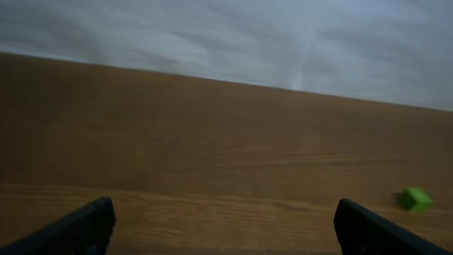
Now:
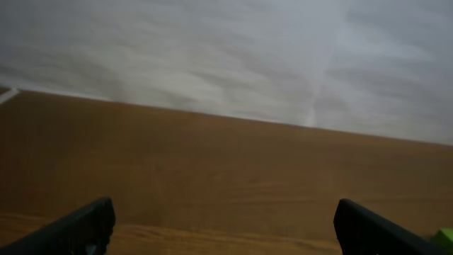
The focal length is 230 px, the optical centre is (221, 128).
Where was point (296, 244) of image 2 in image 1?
[274, 204]
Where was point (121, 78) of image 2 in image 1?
[98, 38]
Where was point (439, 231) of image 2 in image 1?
[405, 190]
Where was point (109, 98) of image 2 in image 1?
[87, 60]
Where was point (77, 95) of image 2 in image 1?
[52, 57]
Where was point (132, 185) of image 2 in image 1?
[114, 151]
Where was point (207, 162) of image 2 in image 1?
[191, 128]
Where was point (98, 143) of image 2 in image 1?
[78, 109]
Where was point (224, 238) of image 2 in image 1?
[206, 201]
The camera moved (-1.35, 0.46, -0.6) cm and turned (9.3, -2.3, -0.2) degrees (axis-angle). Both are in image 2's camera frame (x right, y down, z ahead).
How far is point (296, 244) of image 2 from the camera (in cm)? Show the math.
Match in image 1: (274, 204)
Lens distortion: small
Without the rotation = (274, 204) rotated by (-9.3, 2.3, 0.2) degrees = (288, 249)
Disparity in x = 288 - 296 = -8 px, too small to triangulate
Depth by eye ≈ 30.8 cm
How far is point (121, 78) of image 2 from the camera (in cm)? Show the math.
Match in image 1: (98, 38)
Lens distortion: small
Without the rotation = (98, 38) rotated by (-9.3, 2.3, 0.2) degrees = (115, 80)
Disparity in x = 115 - 121 = -6 px, too small to triangulate
Depth by eye ≈ 61.3 cm
